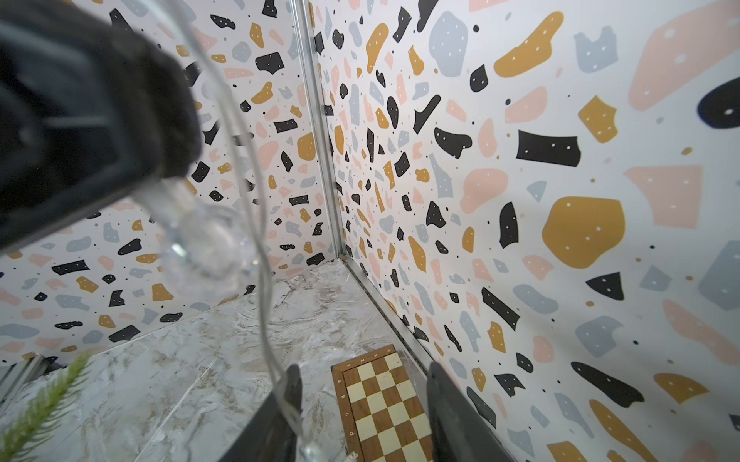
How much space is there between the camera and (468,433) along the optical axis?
0.064m

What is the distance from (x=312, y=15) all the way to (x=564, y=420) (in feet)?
2.427

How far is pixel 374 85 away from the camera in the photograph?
1.386 feet

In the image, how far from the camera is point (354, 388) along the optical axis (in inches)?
16.61

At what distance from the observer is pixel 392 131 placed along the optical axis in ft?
1.367

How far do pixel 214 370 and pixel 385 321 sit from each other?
35.4 cm

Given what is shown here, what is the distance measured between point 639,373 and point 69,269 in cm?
92.3

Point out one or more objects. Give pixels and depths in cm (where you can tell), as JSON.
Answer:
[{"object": "string lights", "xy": [259, 240]}, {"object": "tan-and-cream chessboard", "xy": [384, 403], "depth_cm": 39.7}, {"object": "round clear bulb", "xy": [208, 243]}]

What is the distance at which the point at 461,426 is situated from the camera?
0.216 ft

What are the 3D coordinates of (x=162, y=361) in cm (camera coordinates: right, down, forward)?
(-42.1, 25.7, 53.9)

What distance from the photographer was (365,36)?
404 millimetres

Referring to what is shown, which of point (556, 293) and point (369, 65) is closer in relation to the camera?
point (556, 293)

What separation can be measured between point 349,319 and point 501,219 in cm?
40.2

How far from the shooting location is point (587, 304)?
229 mm

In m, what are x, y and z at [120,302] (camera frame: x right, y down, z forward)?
(-0.583, 0.163, 0.620)

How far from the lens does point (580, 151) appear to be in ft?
0.665

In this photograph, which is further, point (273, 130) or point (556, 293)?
point (273, 130)

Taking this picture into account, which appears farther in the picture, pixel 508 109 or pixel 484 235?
pixel 484 235
